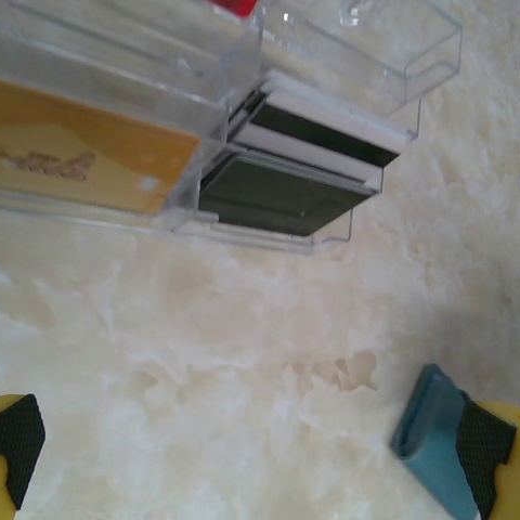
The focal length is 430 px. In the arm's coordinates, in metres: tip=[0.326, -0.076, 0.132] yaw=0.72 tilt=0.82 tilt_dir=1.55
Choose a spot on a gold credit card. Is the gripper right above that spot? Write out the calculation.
Gold credit card: pixel (59, 163)
Going straight down, the gripper lands at: (91, 363)
Offset right in the picture ≈ -0.025 m
Offset up in the picture ≈ 0.079 m
Picture right, in the arm's axes = (cos(yaw), sin(yaw)) = (cos(0.72), sin(0.72)) = (0.752, 0.659)
Picture up, in the arm's axes = (-sin(yaw), cos(yaw)) = (-0.659, 0.752)
Move = offset right × picture right + offset up × picture up = -0.025 × (0.752, 0.659) + 0.079 × (-0.659, 0.752) = (-0.071, 0.043) m
Goal = tip + move = (0.326, -0.076) + (-0.071, 0.043) = (0.255, -0.033) m
Length of the move = √((-0.071)² + 0.043²) = 0.083 m
Lined up (within 0.02 m)? 0.083 ≥ 0.02, so no
